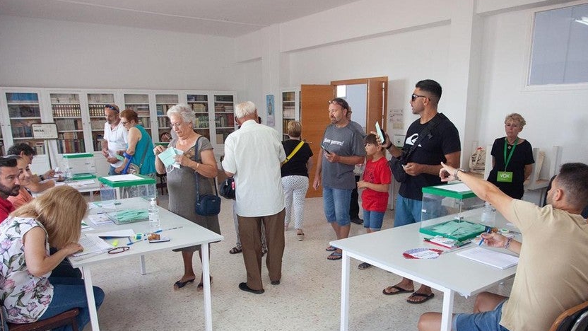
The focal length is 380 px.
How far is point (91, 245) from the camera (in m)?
2.28
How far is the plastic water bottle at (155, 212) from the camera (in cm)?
277.9
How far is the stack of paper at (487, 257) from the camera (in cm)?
213.1
